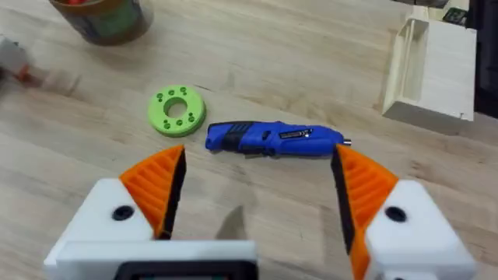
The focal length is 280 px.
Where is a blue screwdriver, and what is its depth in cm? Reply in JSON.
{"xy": [271, 140], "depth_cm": 41.0}
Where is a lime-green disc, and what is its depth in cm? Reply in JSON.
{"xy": [177, 111], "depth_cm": 47.1}
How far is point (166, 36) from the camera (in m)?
0.536
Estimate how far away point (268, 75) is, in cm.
50.4
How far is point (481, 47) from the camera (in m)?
0.471
